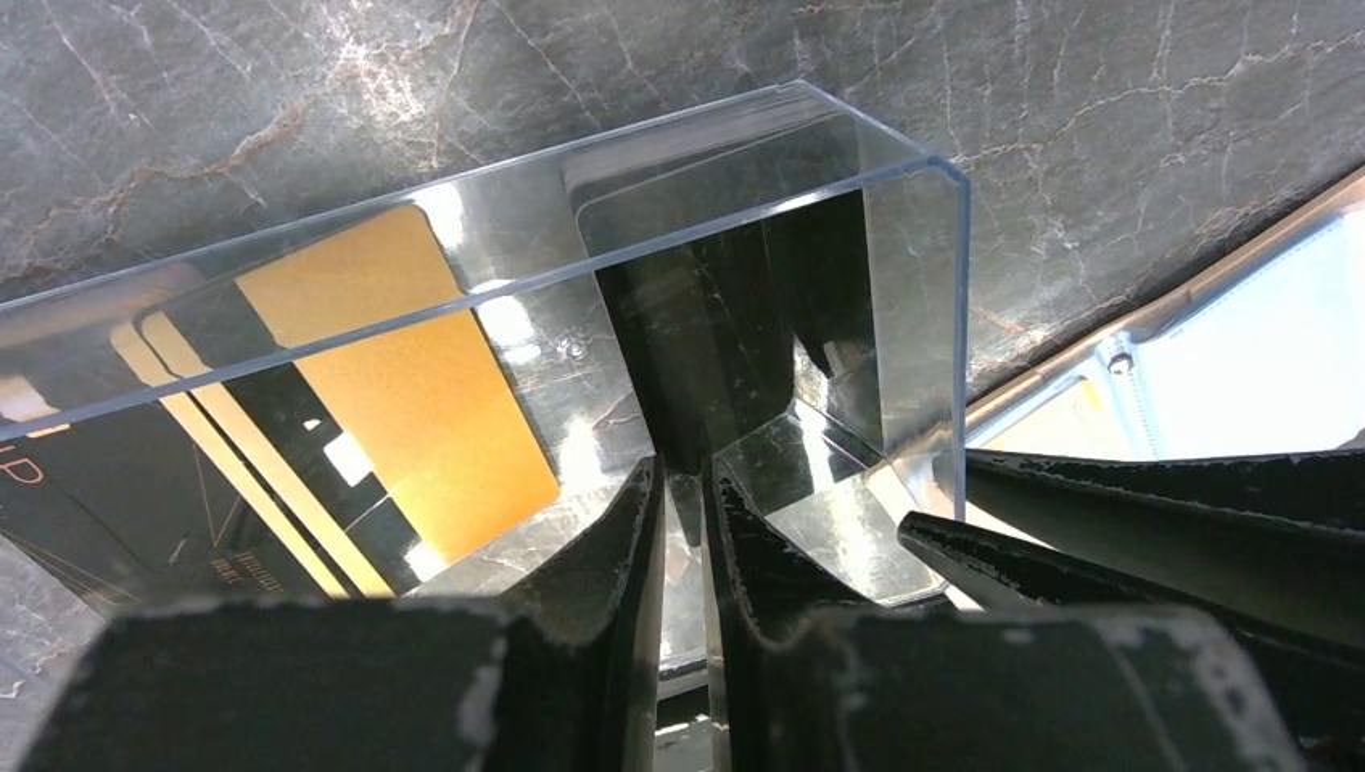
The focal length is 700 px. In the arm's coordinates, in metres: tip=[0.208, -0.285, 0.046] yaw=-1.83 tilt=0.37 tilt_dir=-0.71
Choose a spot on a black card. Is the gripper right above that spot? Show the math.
Black card: pixel (145, 483)
Where the gripper would land: (671, 423)
Error right in the picture ≈ -0.111 m
Error up in the picture ≈ 0.003 m
Picture right, in the arm's axes = (cos(yaw), sin(yaw)) = (cos(-1.83), sin(-1.83)) = (-0.256, -0.967)
Picture up, in the arm's axes = (-sin(yaw), cos(yaw)) = (0.967, -0.256)
Move = error right · picture right + error up · picture up = -0.111 · (-0.256, -0.967) + 0.003 · (0.967, -0.256) = (0.031, 0.107) m
Goal = tip + move = (0.208, -0.285) + (0.031, 0.107) = (0.239, -0.178) m
Distance to move = √(0.031² + 0.107²) = 0.111 m
Lined up (within 0.02 m)? 0.111 ≥ 0.02, so no
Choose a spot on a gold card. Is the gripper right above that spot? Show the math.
Gold card: pixel (411, 377)
Where the gripper would land: (671, 423)
Error right in the picture ≈ -0.057 m
Error up in the picture ≈ 0.016 m
Picture right, in the arm's axes = (cos(yaw), sin(yaw)) = (cos(-1.83), sin(-1.83)) = (-0.256, -0.967)
Picture up, in the arm's axes = (-sin(yaw), cos(yaw)) = (0.967, -0.256)
Move = error right · picture right + error up · picture up = -0.057 · (-0.256, -0.967) + 0.016 · (0.967, -0.256) = (0.030, 0.051) m
Goal = tip + move = (0.208, -0.285) + (0.030, 0.051) = (0.238, -0.234) m
Distance to move = √(0.030² + 0.051²) = 0.059 m
Lined up (within 0.02 m)? 0.059 ≥ 0.02, so no
